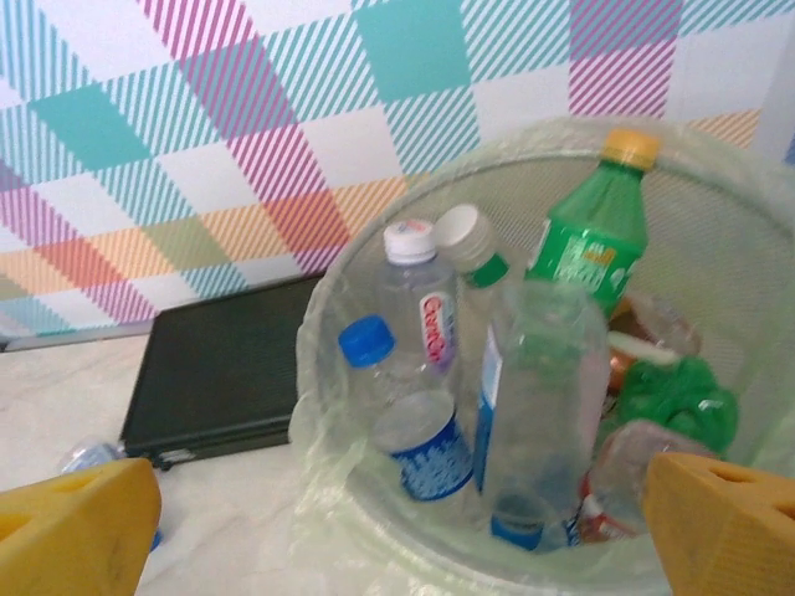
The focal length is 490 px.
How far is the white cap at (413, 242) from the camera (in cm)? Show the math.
Actual size ~ 3.0 cm
Edges: (384, 242), (432, 242)
Size in pixels = 432 - 384 = 48 px
Depth = focal length * actual size / size in pixels = 490 * 3.0 / 48 = 30.6 cm
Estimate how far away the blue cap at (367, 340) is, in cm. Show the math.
Actual size ~ 2.9 cm
Edges: (343, 354), (389, 329)
Size in pixels = sqrt((389 - 343)**2 + (354 - 329)**2) = 52 px
Depth = focal length * actual size / size in pixels = 490 * 2.9 / 52 = 27.3 cm
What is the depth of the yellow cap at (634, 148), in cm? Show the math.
Actual size ~ 2.8 cm
Edges: (606, 140), (656, 155)
Size in pixels = sqrt((656 - 606)**2 + (155 - 140)**2) = 52 px
Depth = focal length * actual size / size in pixels = 490 * 2.8 / 52 = 26.4 cm
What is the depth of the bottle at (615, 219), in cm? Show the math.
Actual size ~ 4.9 cm
Edges: (568, 196), (646, 234)
Size in pixels = sqrt((646 - 568)**2 + (234 - 196)**2) = 87 px
Depth = focal length * actual size / size in pixels = 490 * 4.9 / 87 = 27.6 cm
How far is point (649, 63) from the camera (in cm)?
43.1
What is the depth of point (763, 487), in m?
0.074
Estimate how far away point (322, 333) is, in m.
0.279
